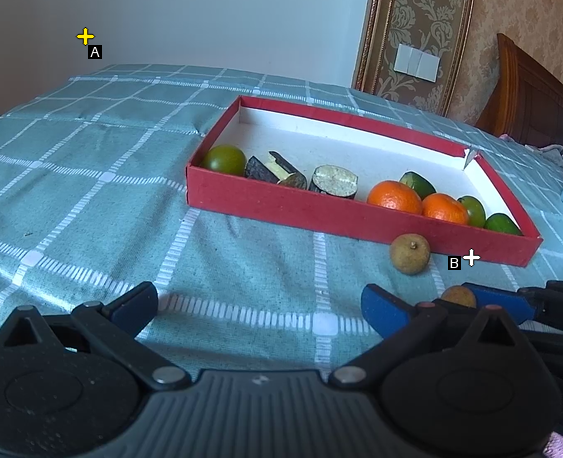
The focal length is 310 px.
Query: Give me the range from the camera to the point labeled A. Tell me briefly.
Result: It's about 61.6 centimetres away.
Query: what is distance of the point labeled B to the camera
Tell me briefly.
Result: I'd say 22.4 centimetres.
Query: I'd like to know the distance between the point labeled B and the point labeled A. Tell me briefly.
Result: Straight line: 98.9 centimetres.
